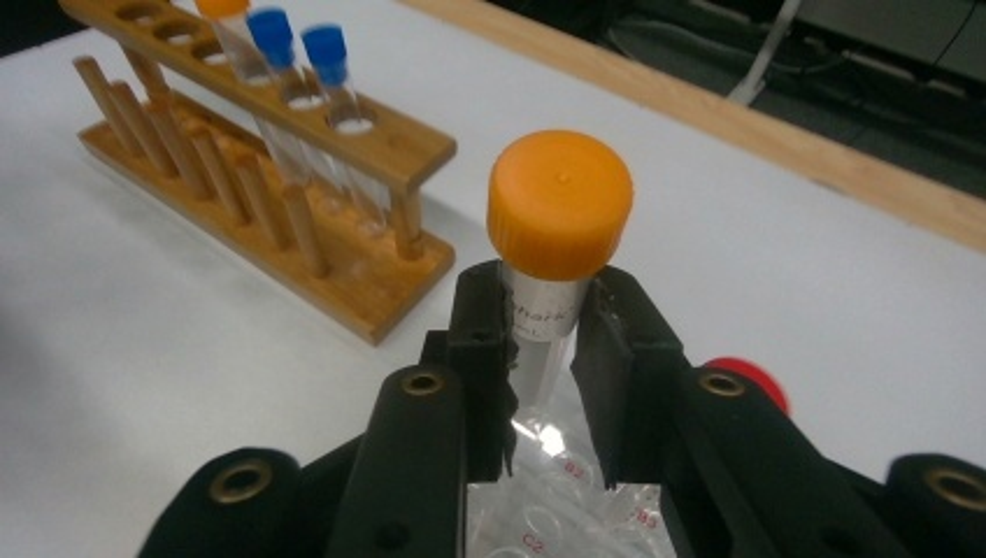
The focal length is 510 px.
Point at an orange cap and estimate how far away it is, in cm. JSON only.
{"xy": [559, 180], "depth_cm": 5.9}
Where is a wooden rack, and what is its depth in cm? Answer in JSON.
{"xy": [175, 147], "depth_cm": 25.2}
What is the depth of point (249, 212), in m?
0.278
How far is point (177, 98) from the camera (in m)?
0.339
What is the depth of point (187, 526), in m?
0.050
